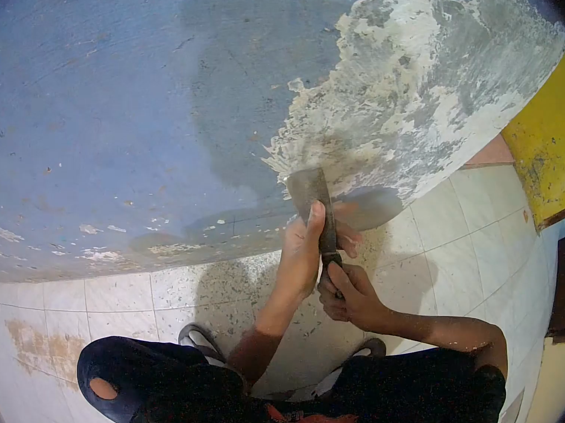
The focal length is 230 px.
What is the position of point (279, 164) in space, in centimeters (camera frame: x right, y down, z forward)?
(-0.3, -5.0, 24.2)

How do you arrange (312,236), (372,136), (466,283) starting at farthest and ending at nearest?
1. (466,283)
2. (312,236)
3. (372,136)

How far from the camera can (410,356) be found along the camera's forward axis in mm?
531

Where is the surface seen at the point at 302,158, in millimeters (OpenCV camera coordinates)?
(22, -56, 238)

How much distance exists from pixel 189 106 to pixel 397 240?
0.750 m

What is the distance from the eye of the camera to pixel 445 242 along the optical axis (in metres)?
0.724

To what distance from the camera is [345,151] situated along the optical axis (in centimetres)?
23.9

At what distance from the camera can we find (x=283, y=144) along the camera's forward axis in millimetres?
209

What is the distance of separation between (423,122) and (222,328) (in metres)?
0.651

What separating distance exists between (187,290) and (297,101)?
617 millimetres

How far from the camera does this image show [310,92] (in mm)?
152

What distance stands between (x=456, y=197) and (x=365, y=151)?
2.908 feet

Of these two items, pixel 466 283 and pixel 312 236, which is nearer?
pixel 312 236

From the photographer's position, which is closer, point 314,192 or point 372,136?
point 372,136

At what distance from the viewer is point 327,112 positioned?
0.177 m

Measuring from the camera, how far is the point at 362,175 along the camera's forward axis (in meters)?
0.307

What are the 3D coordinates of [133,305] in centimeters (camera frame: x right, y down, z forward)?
(-46.7, 29.4, 56.7)

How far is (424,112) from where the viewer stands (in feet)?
0.610

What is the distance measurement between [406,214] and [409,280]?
0.236 meters

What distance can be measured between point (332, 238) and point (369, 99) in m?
0.166

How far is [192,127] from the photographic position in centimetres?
15.9

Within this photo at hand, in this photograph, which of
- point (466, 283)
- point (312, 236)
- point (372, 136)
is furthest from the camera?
point (466, 283)
